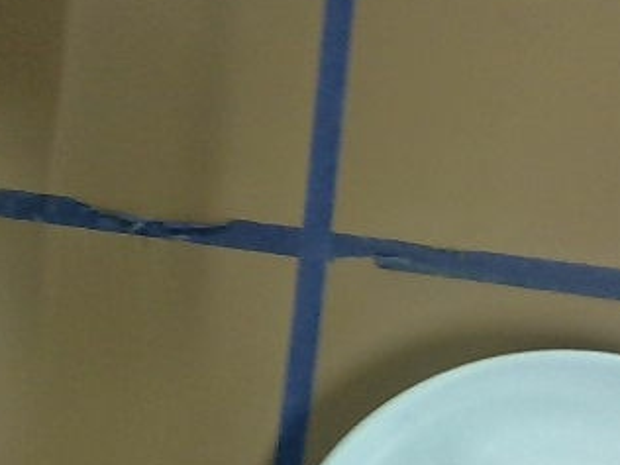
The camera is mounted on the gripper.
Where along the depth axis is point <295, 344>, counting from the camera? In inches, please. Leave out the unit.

12.2

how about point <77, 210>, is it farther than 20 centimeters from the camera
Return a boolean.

True

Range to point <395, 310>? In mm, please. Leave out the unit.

308

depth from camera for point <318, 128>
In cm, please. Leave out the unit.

31.2

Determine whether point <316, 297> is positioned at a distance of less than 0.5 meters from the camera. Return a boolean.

True

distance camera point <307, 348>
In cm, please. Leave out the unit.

30.9

